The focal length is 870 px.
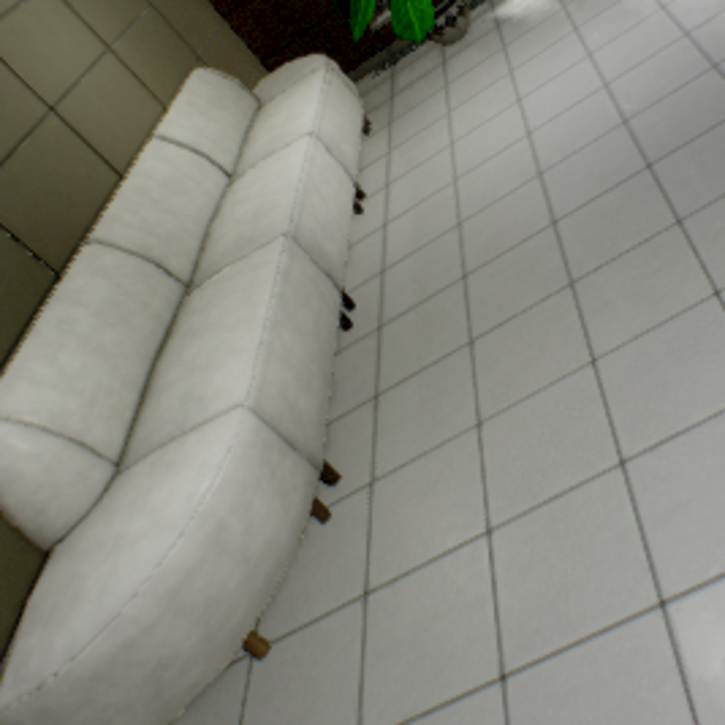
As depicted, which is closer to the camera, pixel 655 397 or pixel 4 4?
pixel 655 397

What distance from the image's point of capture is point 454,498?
3143 millimetres

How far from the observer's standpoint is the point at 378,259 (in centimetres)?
482

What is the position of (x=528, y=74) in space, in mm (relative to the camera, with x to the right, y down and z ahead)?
(1056, -1835, 5210)

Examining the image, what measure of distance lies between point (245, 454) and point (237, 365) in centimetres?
45

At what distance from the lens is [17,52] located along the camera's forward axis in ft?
15.4

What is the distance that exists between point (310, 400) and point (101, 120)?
2.43m

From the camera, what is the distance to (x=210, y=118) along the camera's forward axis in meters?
5.69

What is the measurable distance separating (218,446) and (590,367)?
134 centimetres

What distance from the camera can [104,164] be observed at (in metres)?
4.88

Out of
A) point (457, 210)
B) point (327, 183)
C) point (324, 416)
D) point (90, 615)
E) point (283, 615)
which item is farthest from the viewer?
point (327, 183)

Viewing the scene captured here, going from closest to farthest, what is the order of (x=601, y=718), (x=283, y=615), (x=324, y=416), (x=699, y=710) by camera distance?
(x=699, y=710) → (x=601, y=718) → (x=283, y=615) → (x=324, y=416)

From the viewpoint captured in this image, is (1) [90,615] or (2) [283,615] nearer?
(1) [90,615]

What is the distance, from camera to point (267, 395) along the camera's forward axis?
3442 mm

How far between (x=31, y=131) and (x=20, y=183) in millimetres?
398

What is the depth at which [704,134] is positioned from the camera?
139 inches

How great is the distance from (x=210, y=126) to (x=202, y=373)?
8.33 ft

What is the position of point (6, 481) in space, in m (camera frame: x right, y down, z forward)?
(-1.22, 0.38, 3.37)

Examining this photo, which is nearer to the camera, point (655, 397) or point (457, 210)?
point (655, 397)

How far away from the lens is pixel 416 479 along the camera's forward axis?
3354 millimetres

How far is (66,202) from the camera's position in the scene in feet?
14.6

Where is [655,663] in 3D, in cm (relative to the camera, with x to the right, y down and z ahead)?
(75, 73, 225)

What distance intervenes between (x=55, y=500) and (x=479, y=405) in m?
1.56
